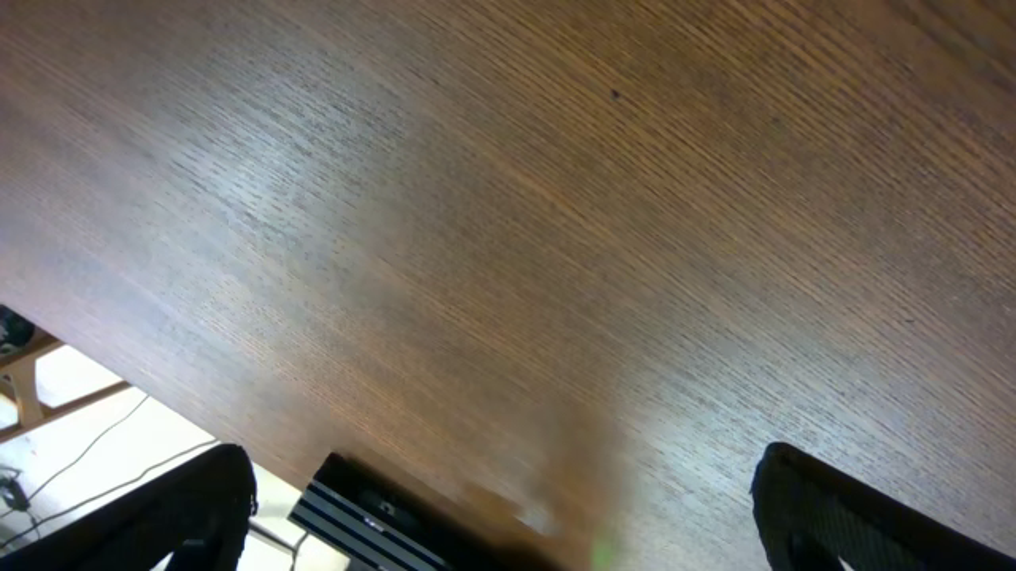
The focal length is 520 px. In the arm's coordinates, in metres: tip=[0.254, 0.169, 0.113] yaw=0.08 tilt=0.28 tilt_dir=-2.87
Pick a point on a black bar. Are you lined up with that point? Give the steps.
Black bar: pixel (397, 516)
Going straight down, the gripper lands at: (596, 226)
Error right in the picture ≈ -0.103 m
Error up in the picture ≈ -0.200 m
Picture right, in the arm's axes = (cos(yaw), sin(yaw)) = (cos(0.08), sin(0.08)) = (0.997, 0.080)
Picture up, in the arm's axes = (-sin(yaw), cos(yaw)) = (-0.080, 0.997)
Move = error right × picture right + error up × picture up = -0.103 × (0.997, 0.080) + (-0.200) × (-0.080, 0.997) = (-0.087, -0.208) m
Goal = tip + move = (0.254, 0.169) + (-0.087, -0.208) = (0.167, -0.039) m
Length of the move = √((-0.087)² + (-0.208)²) = 0.225 m
Lined up (within 0.02 m)? 0.225 ≥ 0.02, so no
